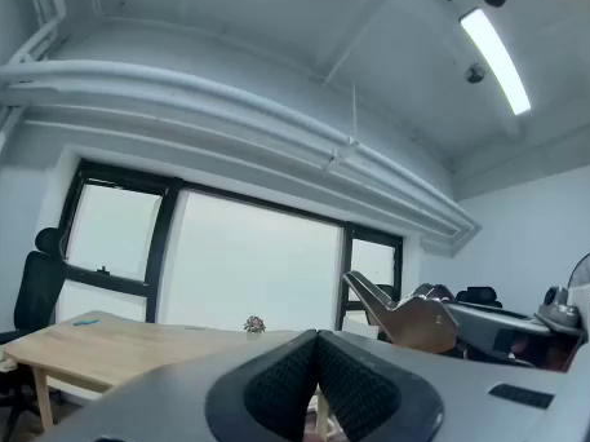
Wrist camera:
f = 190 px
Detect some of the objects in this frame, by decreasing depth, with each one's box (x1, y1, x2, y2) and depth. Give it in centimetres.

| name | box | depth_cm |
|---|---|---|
| black office chair | [456, 287, 502, 309] | 151.6 |
| small potted plant | [244, 315, 266, 341] | 100.3 |

